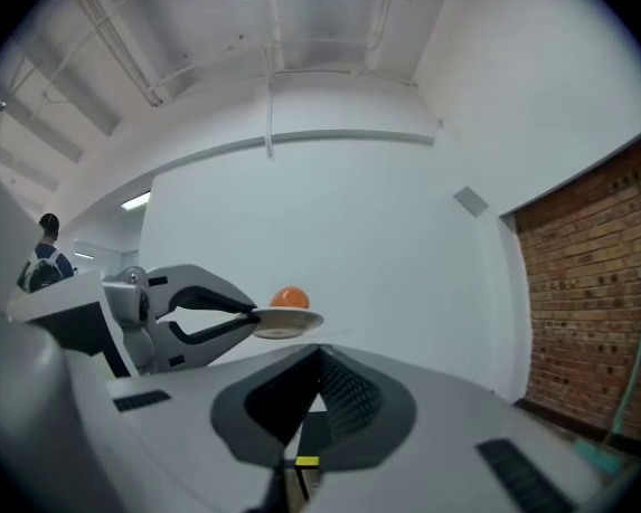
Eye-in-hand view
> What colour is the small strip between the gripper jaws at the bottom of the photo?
The small strip is yellow.
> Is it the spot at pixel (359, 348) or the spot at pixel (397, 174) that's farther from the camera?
the spot at pixel (397, 174)
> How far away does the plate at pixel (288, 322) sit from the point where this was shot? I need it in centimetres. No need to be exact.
approx. 19 cm
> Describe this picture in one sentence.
A robot gripper on the left holds a plate with a round object on it, in a room with high walls and a brick section on the right, while another gripper's jaws show at the bottom and a person stands in the background.
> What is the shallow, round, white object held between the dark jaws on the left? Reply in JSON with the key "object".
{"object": "plate"}
